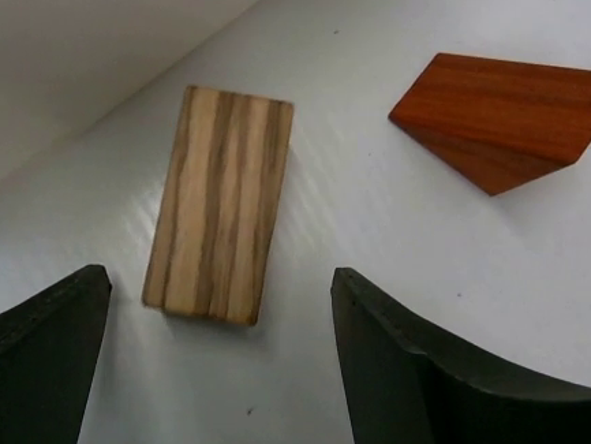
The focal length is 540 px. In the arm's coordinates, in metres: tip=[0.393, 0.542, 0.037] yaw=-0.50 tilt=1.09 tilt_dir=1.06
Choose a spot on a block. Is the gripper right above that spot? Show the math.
Block: pixel (219, 208)
Spot straight below the gripper: (217, 279)
Gap right in the image ≈ 0.001 m
Gap up in the image ≈ 0.017 m
Image right, in the arm's axes = (cos(yaw), sin(yaw)) = (cos(-0.50), sin(-0.50)) = (0.878, -0.479)
Image up, in the arm's axes = (-sin(yaw), cos(yaw)) = (0.479, 0.878)
Move = gap right × image right + gap up × image up = 0.001 × (0.878, -0.479) + 0.017 × (0.479, 0.878) = (0.009, 0.014) m
Target = tip + move = (0.393, 0.542) + (0.009, 0.014) = (0.402, 0.556) m
Length of the move = √(0.009² + 0.014²) = 0.017 m
Lined up (within 0.02 m)? 0.017 < 0.02, so yes
